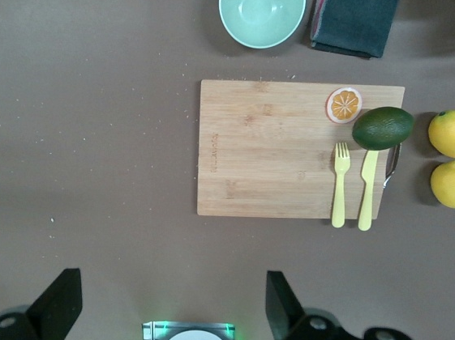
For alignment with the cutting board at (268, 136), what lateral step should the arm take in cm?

13 to the right

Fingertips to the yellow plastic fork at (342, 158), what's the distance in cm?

44

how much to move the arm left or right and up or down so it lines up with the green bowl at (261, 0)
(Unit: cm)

11 to the right, 27 up

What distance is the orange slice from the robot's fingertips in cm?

45

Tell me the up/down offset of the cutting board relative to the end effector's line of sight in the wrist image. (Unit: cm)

6 up

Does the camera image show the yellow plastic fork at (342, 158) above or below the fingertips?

above

